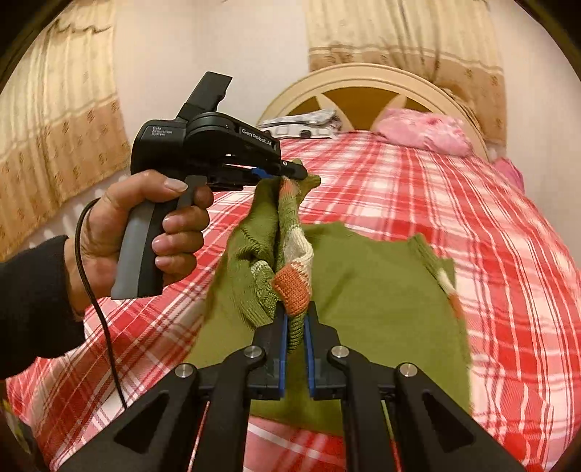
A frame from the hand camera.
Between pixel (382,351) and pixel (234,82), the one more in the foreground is pixel (382,351).
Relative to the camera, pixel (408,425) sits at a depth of 4cm.
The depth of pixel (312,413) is 14cm.
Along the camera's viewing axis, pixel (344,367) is 7cm out.
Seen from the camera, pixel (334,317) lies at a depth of 21cm.
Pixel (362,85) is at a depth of 114cm.
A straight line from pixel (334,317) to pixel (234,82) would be 208cm long.
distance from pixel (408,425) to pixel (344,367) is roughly 3cm
